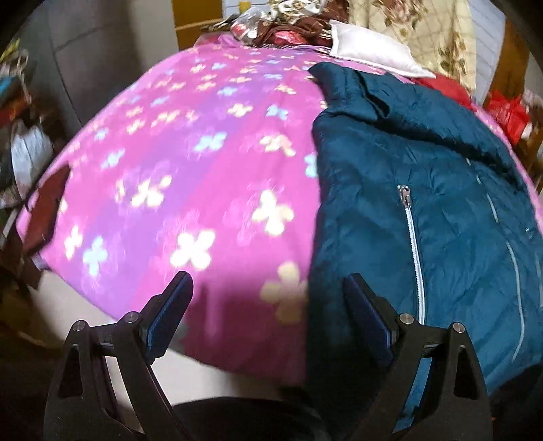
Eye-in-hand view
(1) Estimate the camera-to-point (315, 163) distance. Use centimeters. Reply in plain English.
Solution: Point (315, 163) sits about 21.4 centimetres away.
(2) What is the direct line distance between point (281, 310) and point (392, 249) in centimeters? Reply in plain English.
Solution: Approximately 9.4 centimetres.
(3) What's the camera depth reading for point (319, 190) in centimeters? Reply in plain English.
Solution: Approximately 19.2 centimetres.
